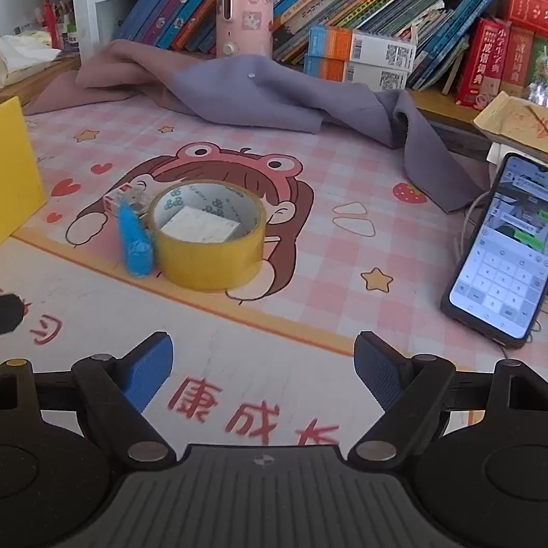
Give me the width of the yellow tape roll, please. [cm] -> roughly 7.8 centimetres
Tell me the distance between the phone at 504,274 and the yellow tape roll at 206,267. [cm] -> roughly 22.1 centimetres
